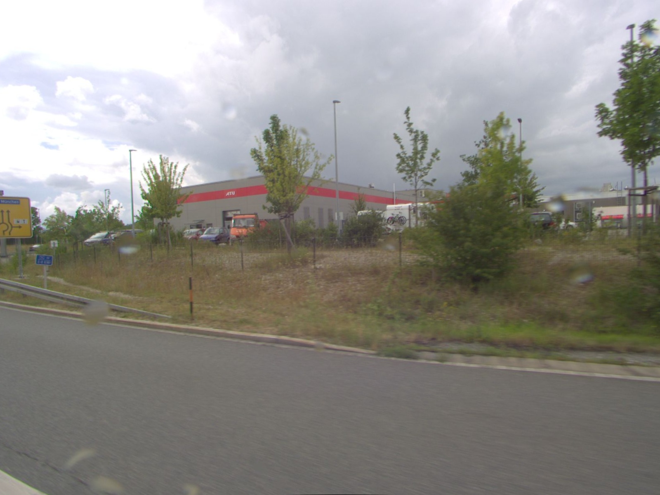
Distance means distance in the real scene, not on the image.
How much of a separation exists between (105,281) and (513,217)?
1537 cm

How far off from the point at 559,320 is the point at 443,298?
133 inches

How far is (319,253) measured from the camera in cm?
1677

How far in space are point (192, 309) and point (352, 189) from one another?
49.4 metres

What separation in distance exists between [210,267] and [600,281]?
13174 mm

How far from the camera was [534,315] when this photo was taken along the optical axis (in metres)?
8.71

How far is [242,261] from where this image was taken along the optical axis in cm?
1704

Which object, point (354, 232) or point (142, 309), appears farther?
point (354, 232)

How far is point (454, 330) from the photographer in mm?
7950

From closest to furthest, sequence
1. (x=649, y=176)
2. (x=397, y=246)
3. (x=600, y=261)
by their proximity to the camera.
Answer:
(x=600, y=261), (x=649, y=176), (x=397, y=246)

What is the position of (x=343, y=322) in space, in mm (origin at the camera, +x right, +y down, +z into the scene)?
(304, 1571, 8760)

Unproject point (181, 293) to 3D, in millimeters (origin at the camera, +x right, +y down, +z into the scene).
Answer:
(-4643, 1407, 12784)

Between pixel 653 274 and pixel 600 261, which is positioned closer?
pixel 653 274

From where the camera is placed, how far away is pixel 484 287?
1004 centimetres

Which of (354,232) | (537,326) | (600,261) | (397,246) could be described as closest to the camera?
(537,326)

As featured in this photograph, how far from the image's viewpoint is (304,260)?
15.1 metres

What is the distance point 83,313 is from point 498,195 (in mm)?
10656

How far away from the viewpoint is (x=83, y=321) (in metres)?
9.18

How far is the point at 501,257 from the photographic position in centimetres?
1040

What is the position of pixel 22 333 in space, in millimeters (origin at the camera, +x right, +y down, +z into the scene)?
(-6014, 1608, 8011)

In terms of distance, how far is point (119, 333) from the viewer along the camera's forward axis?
7.88 meters

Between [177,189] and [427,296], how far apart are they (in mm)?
16449

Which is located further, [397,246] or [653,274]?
[397,246]
